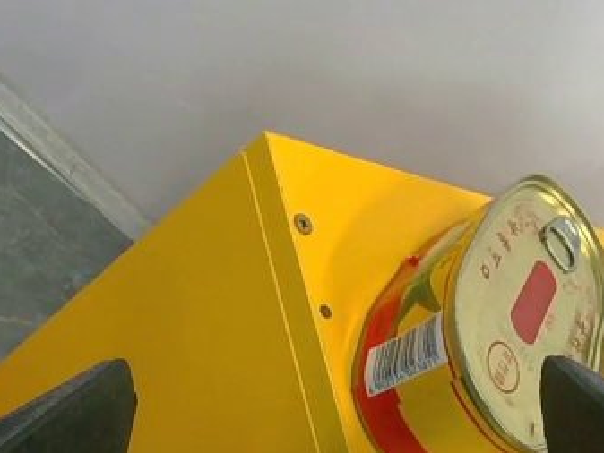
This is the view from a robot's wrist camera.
1. How far apart are the point at (452, 393) and the point at (380, 448) in real space, point to point?
3.4 cm
2. How far apart are the point at (74, 47) and the point at (316, 117) in real space, point to point?
20.1 cm
3. How far apart are the point at (457, 375) and the point at (289, 178) in real space, point to point?
9.4 cm
4. Which is the more distant of the point at (74, 47) and the point at (341, 45)?
the point at (74, 47)
